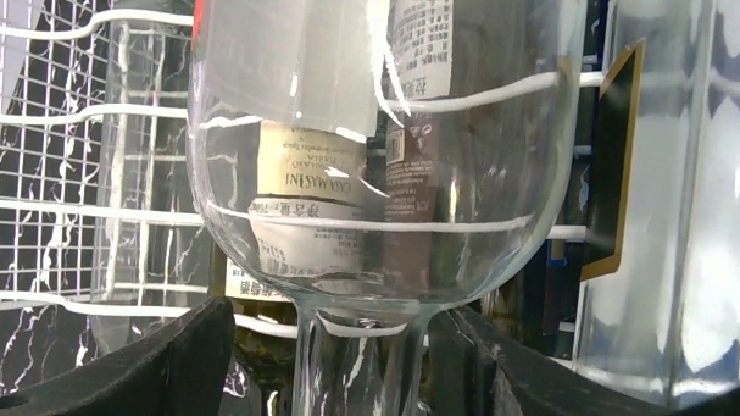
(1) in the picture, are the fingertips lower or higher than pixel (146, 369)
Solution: Higher.
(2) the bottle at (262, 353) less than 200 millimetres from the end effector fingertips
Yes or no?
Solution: Yes.
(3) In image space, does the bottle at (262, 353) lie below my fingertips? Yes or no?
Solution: Yes.
